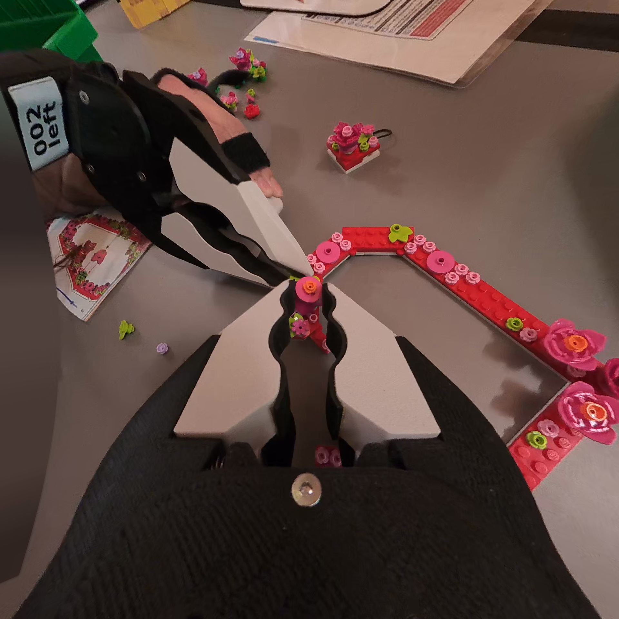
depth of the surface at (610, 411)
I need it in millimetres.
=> 108 mm.
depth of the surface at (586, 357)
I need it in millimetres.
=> 113 mm.
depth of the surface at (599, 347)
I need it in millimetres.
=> 113 mm.
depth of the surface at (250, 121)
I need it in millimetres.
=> 268 mm.
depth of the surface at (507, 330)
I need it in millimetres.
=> 143 mm.
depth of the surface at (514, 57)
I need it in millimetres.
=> 222 mm.
